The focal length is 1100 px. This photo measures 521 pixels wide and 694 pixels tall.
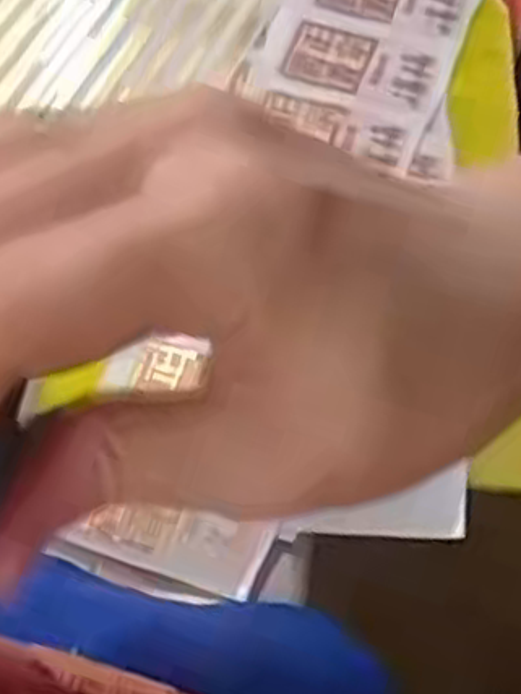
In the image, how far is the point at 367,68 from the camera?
443 millimetres

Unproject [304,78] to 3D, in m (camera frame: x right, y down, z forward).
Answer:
(0.016, -0.102, 0.439)

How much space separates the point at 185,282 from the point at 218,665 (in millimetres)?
136

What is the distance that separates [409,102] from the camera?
0.43m

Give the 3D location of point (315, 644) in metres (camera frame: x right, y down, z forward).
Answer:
(0.014, 0.075, 0.274)

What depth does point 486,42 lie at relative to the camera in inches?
17.85

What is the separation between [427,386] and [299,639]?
10.7 centimetres

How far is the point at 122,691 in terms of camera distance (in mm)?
206

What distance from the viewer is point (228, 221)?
164 millimetres

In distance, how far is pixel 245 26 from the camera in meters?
0.46

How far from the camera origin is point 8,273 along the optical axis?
0.15 meters

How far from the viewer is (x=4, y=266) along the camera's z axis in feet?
0.51

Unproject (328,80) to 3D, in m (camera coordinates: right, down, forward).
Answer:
(0.025, -0.101, 0.439)

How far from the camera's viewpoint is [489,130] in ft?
1.37

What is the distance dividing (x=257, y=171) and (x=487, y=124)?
10.62 inches

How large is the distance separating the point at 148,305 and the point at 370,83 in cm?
29.9
